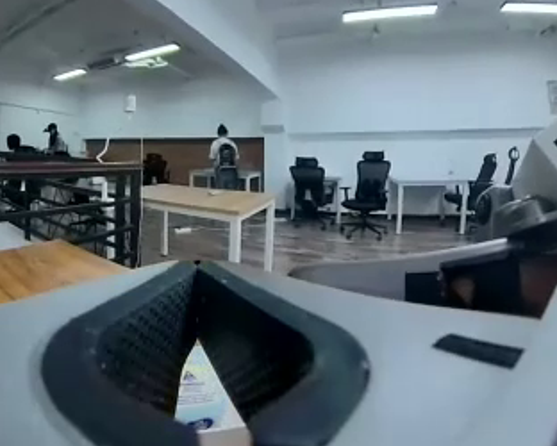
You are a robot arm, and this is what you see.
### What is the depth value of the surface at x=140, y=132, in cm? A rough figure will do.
Its depth is about 540 cm.

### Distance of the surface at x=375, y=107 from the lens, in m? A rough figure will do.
It's about 4.31 m away.

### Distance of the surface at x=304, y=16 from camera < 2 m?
Nope.

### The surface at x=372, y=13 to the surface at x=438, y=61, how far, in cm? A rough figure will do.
roughly 191 cm

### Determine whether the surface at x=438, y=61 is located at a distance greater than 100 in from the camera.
Yep.

